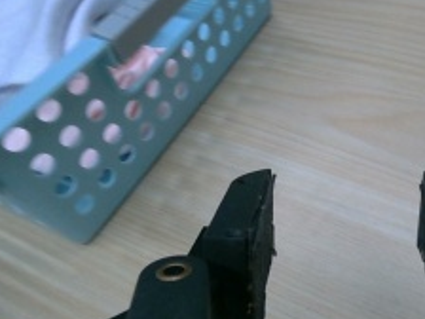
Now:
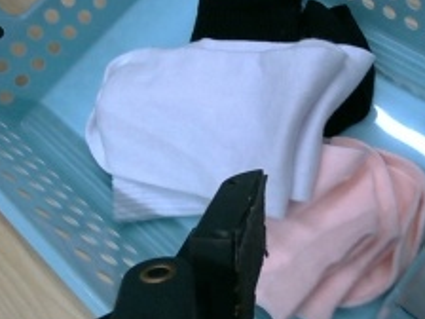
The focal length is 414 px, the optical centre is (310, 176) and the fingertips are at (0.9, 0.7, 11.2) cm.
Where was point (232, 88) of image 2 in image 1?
[11, 3]
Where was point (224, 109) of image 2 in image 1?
[1, 18]
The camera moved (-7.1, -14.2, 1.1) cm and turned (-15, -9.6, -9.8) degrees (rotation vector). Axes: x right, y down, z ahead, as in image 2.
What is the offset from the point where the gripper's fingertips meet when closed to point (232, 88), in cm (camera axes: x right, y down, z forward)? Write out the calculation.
In image 1: (11, 3)
Lens distortion: small
With the camera's turn undone = (11, 3) rotated by (15, 9.6, 9.8) degrees = (110, -165)
Parallax in y = -165 − 88 = -253 px
Pixels from centre = -165 − 176 = -341 px
Depth = (focal length × move down − pixels from centre × move ahead) ÷ parallax = (414 × (-14.2) − (-341) × 1.1) ÷ (-253) = (-5878.8 − (-375.1)) ÷ (-253) = -5503.7 ÷ (-253) = 21.8 cm
Right of the camera = (x − centre x) × depth ÷ focal length = (232 − 310) × 21.8 ÷ 414 = -4.1 cm
Down from the camera = (y − centre y) × depth ÷ focal length = (88 − 176) × 21.8 ÷ 414 = -4.6 cm
Offset = (right, down, depth) − fingertips = (-4.1, -4.6, 21.8) − (0.9, 0.7, 11.2) = (-5.0, -5.3, 10.6) cm
Would closing now pinch that exact spot? no
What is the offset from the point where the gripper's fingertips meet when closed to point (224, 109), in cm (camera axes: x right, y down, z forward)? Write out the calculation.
In image 1: (1, 18)
Lens distortion: small
With the camera's turn undone = (1, 18) rotated by (15, 9.6, 9.8) degrees = (100, -148)
Parallax in y = -148 − 109 = -257 px
Pixels from centre = -148 − 176 = -324 px
Depth = (focal length × move down − pixels from centre × move ahead) ÷ parallax = (414 × (-14.2) − (-324) × 1.1) ÷ (-257) = (-5878.8 − (-356.4)) ÷ (-257) = -5522.4 ÷ (-257) = 21.5 cm
Right of the camera = (x − centre x) × depth ÷ focal length = (224 − 310) × 21.5 ÷ 414 = -4.5 cm
Down from the camera = (y − centre y) × depth ÷ focal length = (109 − 176) × 21.5 ÷ 414 = -3.5 cm
Offset = (right, down, depth) − fingertips = (-4.5, -3.5, 21.5) − (0.9, 0.7, 11.2) = (-5.4, -4.2, 10.3) cm
Would closing now pinch that exact spot? no
